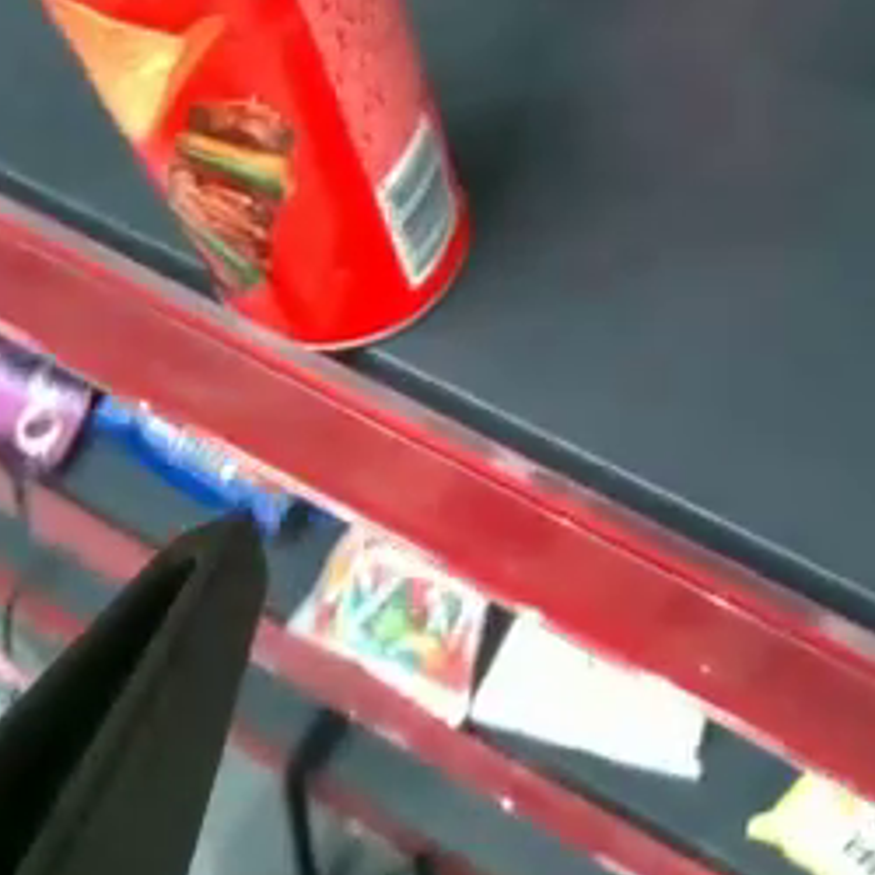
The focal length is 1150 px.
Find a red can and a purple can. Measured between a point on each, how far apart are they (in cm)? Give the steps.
Red can: pixel (253, 64), depth ≈ 20.2 cm
Purple can: pixel (12, 404), depth ≈ 76.7 cm
Difference in the image plane ≈ 34.0 cm
Depth difference = 76.7 - 20.2 = 56.5 cm
Straight-line distance = √(difference in the image plane² + depth difference²) = √(34.0² + 56.5²) = 65.9 cm
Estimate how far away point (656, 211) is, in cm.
28.9
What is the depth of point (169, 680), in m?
0.098
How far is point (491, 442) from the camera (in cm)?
26.5
